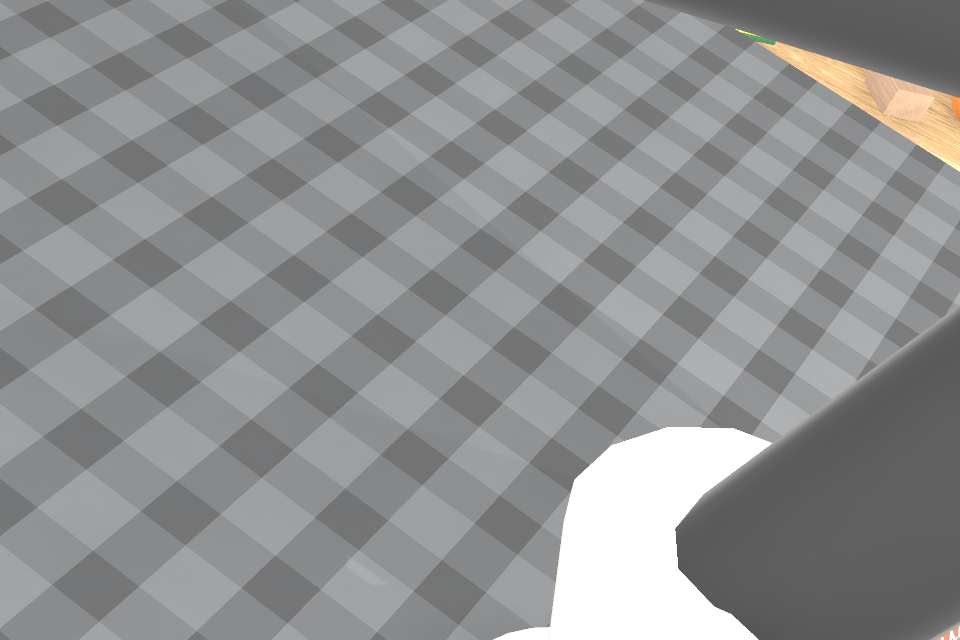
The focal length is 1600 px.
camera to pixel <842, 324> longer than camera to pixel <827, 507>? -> Yes
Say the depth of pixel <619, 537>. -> 50.6 centimetres
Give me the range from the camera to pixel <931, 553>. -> 43.2 centimetres
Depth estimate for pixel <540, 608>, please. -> 66.2 centimetres
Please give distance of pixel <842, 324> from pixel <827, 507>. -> 45.5 centimetres
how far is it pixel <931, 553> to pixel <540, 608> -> 25.6 centimetres
